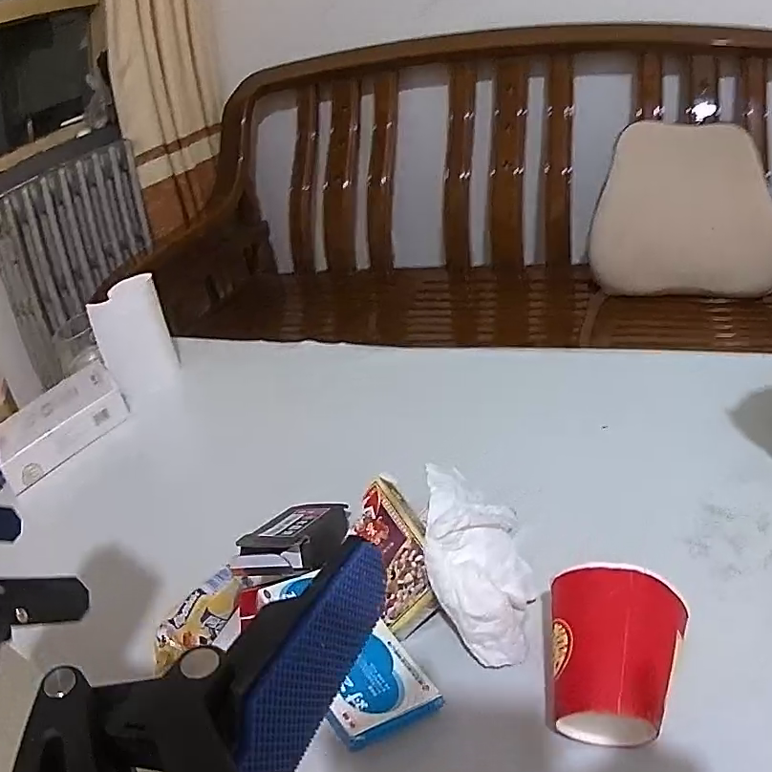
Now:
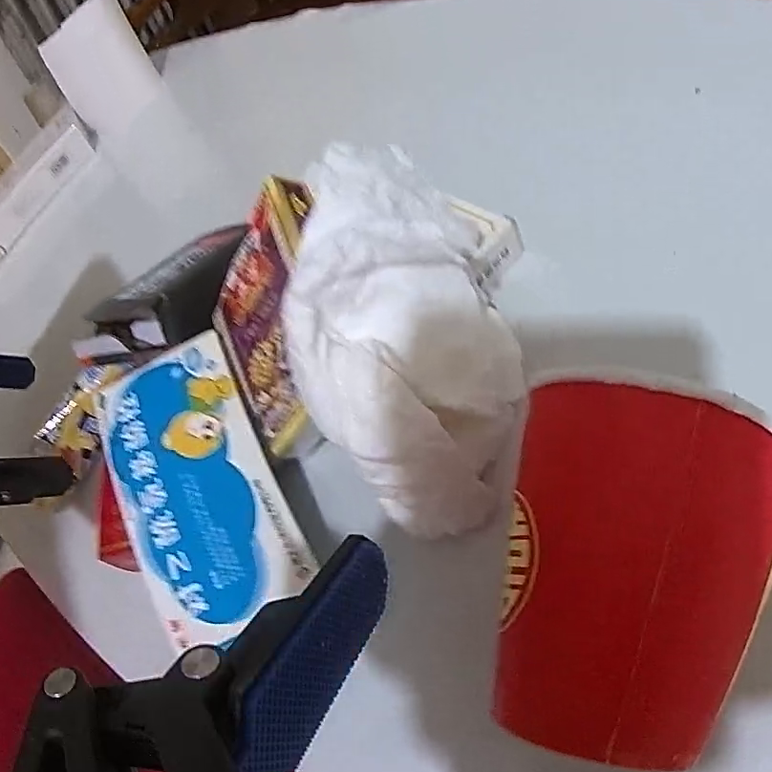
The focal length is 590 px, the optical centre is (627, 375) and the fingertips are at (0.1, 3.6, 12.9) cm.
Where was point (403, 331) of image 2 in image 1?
[484, 557]
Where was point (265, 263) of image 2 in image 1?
[380, 525]
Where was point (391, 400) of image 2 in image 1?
[482, 589]
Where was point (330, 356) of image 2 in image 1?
[451, 568]
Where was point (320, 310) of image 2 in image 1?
[443, 546]
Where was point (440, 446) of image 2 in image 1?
[508, 611]
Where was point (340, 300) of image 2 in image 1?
[452, 542]
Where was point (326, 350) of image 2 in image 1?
[448, 565]
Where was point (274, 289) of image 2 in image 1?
[390, 540]
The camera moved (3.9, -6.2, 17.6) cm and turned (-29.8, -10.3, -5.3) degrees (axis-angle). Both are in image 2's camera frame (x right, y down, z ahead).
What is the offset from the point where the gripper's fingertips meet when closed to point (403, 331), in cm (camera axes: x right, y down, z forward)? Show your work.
Same point in image 1: (484, 557)
Lens distortion: small
Corrected for the turn = (484, 557) rotated by (29.8, 10.3, 5.3) degrees = (595, 233)
Parallax in x = 595 - 403 = 192 px
Pixels from centre = 595 - 627 = -32 px
Depth = (focal length * move right - pixels from centre * move ahead) / parallax = (590 * 3.9 - (-32) * 17.6) / 192 = (2301 - (-563.2)) / 192 = 2864.2 / 192 = 14.9 cm
Right of the camera: about -6.0 cm
Down from the camera: about -1.2 cm
From the fingertips = (right, down, depth) - fingertips = (-6.0, -1.2, 14.9) - (0.1, 3.6, 12.9) = (-6.1, -4.8, 2.0) cm
Between the fingers? no
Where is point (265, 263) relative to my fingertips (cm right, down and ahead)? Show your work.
Same point in image 1: (380, 525)
Lens distortion: too large to triangulate
Depth by eye: about 17.7 cm
Right of the camera: about -12.8 cm
Down from the camera: about -4.0 cm
From the fingertips = (right, down, depth) - fingertips = (-12.8, -4.0, 17.7) - (0.1, 3.6, 12.9) = (-12.9, -7.6, 4.8) cm
Between the fingers? no
